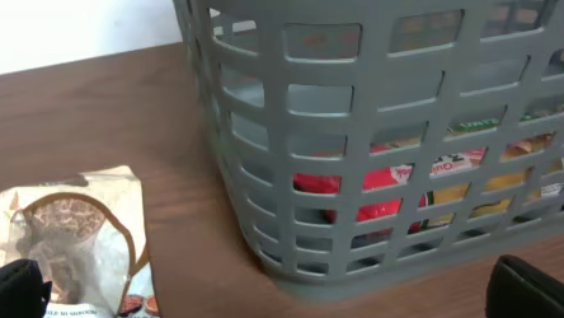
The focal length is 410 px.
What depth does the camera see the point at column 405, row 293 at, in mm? 281 millimeters
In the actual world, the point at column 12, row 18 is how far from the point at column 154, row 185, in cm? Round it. 34 centimeters
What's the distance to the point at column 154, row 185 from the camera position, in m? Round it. 0.36 meters
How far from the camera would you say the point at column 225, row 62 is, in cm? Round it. 16 centimeters
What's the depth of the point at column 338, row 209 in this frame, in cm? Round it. 21 centimeters
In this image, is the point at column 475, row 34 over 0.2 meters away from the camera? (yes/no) no
